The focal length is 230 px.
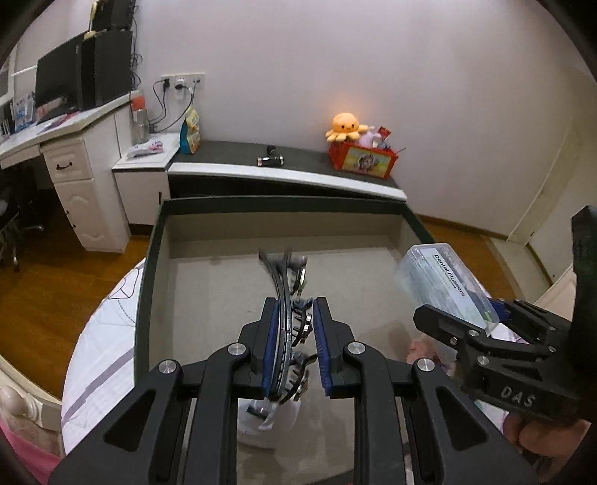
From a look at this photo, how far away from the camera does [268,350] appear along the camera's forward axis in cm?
7.8

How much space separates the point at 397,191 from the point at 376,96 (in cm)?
55.4

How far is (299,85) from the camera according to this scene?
96.5 centimetres

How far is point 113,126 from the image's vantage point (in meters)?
0.694

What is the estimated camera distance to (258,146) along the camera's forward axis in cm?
114.5

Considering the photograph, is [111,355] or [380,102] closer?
[111,355]

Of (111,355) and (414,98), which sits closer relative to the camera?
(111,355)

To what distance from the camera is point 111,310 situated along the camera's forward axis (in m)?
0.156

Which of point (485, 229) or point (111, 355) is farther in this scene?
point (485, 229)

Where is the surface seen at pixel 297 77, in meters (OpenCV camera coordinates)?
(0.017, -0.845, 0.933)

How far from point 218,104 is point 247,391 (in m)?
1.272

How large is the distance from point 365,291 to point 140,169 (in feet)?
3.348

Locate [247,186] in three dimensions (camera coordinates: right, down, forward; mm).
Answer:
(-199, -257, 968)

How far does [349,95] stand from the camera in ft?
3.333

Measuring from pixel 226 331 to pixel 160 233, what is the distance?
102mm

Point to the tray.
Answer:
(157, 238)

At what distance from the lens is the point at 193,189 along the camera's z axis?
94.9cm

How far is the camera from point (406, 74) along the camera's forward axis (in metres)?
0.902
